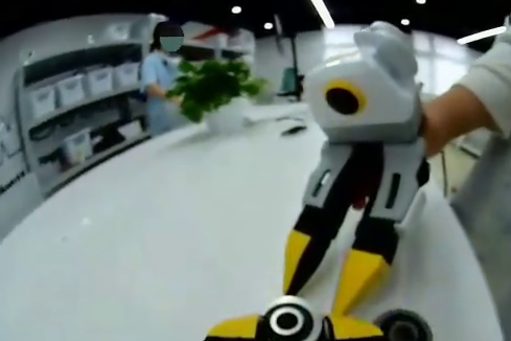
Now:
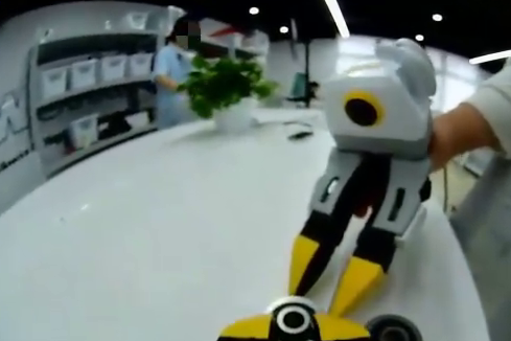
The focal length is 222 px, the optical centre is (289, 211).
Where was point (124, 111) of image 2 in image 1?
[117, 122]
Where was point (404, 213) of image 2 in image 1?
[402, 199]
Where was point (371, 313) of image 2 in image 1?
[378, 308]
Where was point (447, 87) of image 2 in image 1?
[437, 69]
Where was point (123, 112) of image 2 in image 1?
[116, 123]
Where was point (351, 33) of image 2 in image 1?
[336, 24]
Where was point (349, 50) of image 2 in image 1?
[335, 40]
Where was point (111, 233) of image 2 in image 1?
[110, 248]
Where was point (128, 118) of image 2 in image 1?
[120, 129]
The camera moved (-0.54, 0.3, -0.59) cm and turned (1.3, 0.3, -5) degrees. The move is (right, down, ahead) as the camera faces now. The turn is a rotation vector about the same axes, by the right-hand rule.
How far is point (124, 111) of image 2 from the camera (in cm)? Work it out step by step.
Match in image 1: (117, 122)
Lens distortion: too large to triangulate
Depth: about 182.2 cm
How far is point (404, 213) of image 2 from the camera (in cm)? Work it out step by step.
Match in image 1: (402, 199)
Lens distortion: too large to triangulate
Depth: about 12.9 cm
